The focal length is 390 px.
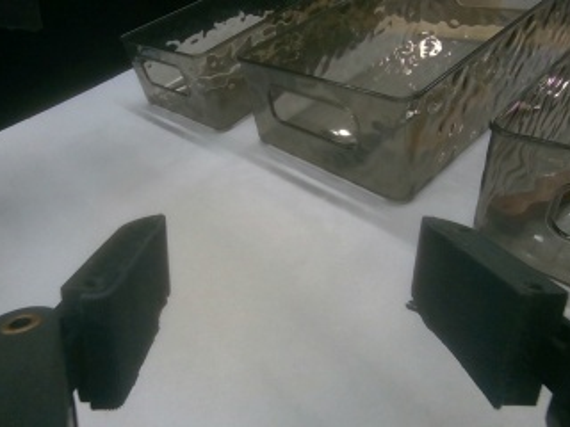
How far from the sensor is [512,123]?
0.195 meters

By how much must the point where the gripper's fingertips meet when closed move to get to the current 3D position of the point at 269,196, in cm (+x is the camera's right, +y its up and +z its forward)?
(-1.2, 1.9, 17.6)

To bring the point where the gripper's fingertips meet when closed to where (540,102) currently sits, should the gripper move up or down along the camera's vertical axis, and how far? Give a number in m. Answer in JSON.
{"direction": "up", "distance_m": 0.064}

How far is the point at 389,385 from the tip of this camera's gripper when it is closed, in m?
0.107

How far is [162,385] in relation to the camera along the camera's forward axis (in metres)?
0.193

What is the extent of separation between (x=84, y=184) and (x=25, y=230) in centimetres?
6.4

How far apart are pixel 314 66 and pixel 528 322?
1.076 feet

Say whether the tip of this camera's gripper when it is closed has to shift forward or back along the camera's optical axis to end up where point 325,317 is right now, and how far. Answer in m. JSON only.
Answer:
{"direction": "forward", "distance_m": 0.096}

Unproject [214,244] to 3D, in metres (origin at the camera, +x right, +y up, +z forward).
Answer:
(-0.048, -0.021, 0.261)

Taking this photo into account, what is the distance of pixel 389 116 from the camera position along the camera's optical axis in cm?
21.9

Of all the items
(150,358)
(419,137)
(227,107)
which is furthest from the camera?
(227,107)

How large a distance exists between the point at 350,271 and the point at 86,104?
0.423 m

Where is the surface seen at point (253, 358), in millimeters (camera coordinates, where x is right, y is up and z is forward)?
(-16, -74, 196)

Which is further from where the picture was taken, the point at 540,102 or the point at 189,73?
the point at 189,73

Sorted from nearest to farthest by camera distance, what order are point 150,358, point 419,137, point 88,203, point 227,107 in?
point 150,358 < point 419,137 < point 88,203 < point 227,107

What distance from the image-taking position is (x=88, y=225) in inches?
11.77

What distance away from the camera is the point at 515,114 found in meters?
0.194

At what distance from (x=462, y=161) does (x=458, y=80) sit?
6.9cm

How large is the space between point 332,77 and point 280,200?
0.164 m

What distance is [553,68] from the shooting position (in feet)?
0.680

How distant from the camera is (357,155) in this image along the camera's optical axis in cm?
25.9

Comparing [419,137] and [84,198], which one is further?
[84,198]

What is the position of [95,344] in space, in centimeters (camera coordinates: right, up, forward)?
(-3.3, -2.3, 6.4)

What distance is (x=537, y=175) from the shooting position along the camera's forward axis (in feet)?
0.572

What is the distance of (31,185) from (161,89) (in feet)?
0.533

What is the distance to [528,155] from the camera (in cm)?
17.1

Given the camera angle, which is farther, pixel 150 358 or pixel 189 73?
pixel 189 73
